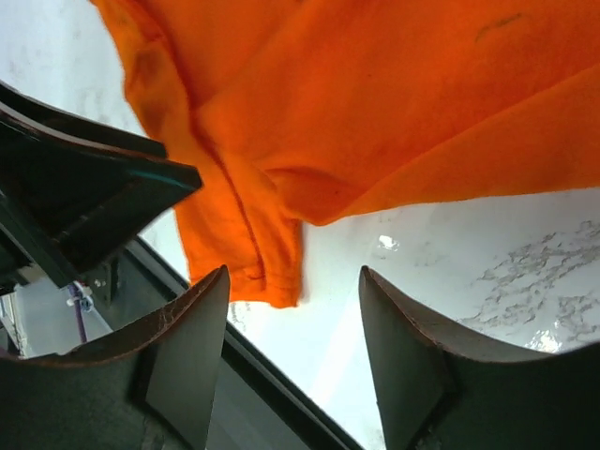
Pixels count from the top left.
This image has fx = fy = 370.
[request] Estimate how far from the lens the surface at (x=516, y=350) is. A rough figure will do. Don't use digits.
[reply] Seven centimetres
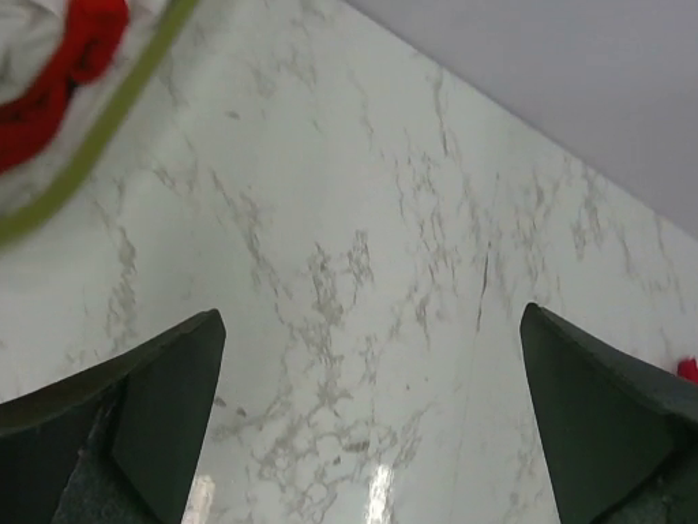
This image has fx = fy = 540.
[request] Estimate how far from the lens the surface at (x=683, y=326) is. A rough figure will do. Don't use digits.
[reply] Seventy-five centimetres
